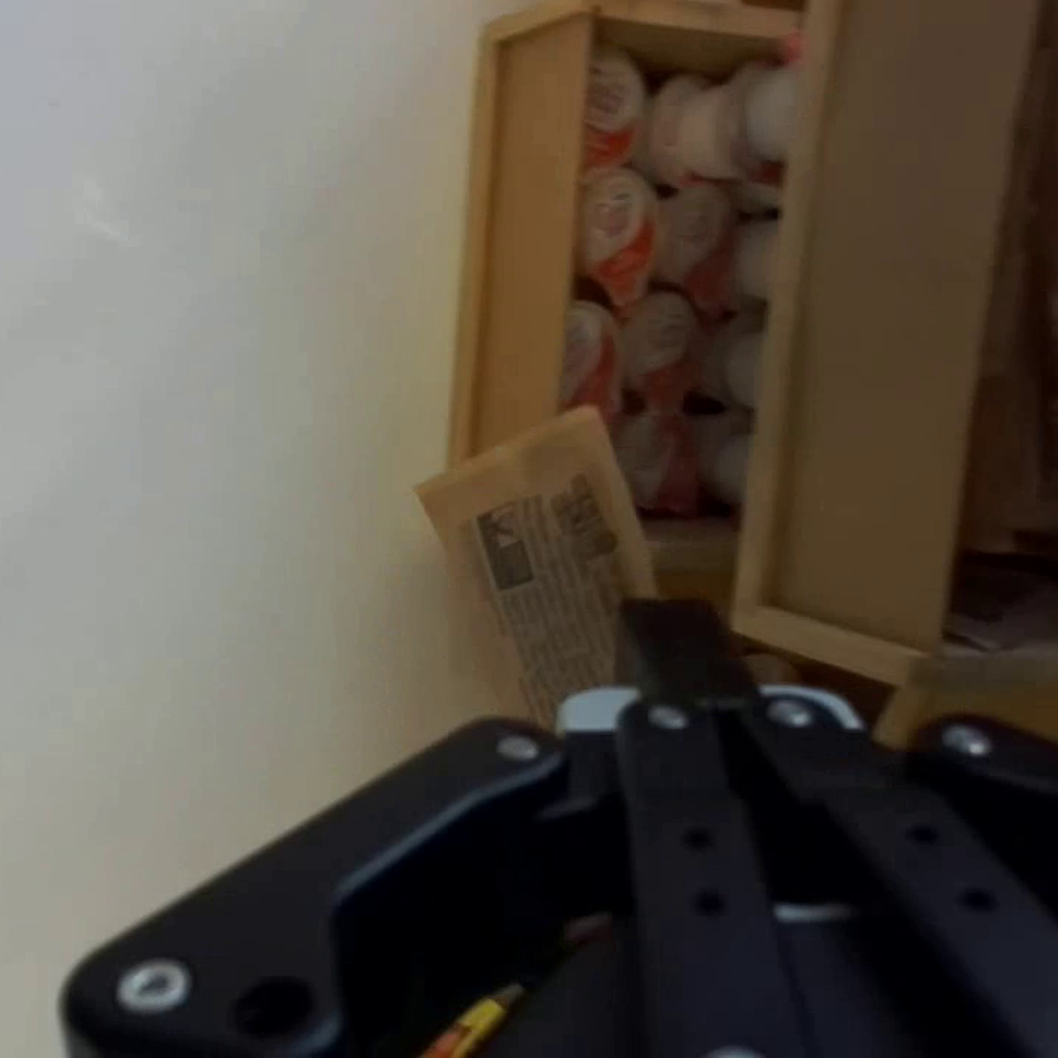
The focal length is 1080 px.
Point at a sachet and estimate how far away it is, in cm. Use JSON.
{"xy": [537, 531], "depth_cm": 18.5}
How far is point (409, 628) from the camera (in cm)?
36.9
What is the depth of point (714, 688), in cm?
13.6
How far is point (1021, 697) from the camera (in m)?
0.269
